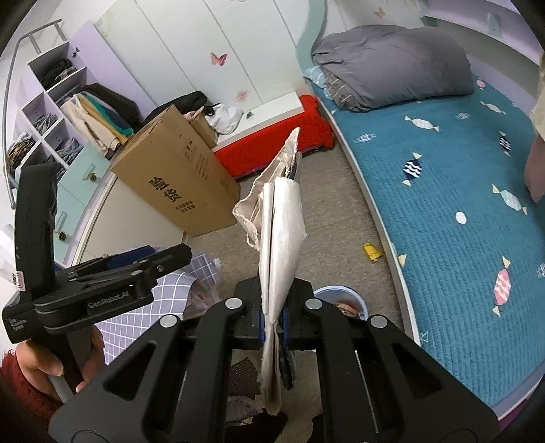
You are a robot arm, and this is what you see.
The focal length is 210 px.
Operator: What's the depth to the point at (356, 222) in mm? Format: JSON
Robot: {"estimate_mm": 1055}
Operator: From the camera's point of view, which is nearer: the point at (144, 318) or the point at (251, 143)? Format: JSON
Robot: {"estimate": "point at (144, 318)"}
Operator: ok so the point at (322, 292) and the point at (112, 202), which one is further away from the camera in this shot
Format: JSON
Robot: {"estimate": "point at (112, 202)"}
